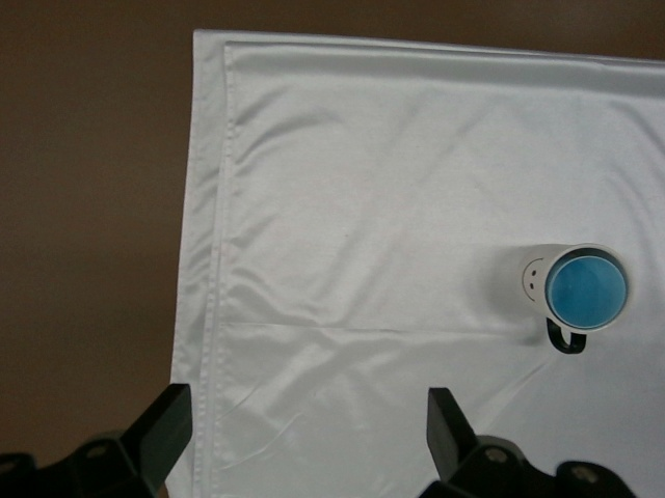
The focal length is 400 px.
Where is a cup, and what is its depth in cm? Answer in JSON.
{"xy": [576, 284], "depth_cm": 42.3}
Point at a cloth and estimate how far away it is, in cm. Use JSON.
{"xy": [375, 181], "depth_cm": 50.6}
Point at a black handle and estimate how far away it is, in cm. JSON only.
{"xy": [578, 339], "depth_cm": 43.4}
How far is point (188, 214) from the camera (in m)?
0.526
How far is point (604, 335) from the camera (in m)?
0.499
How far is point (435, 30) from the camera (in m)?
0.490
